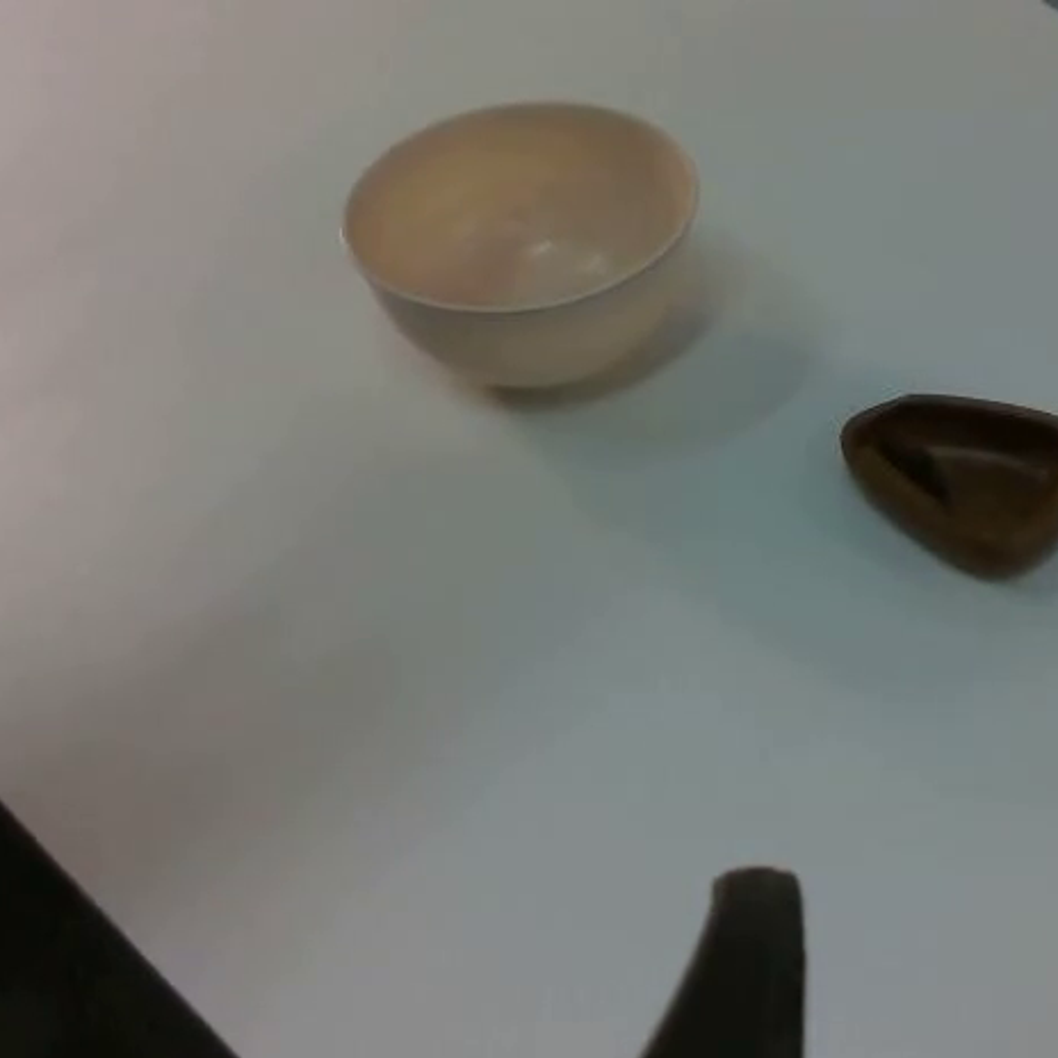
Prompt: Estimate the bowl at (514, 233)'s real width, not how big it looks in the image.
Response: 13.4 centimeters

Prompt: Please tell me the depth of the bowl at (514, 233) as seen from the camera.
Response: 63.5 centimeters

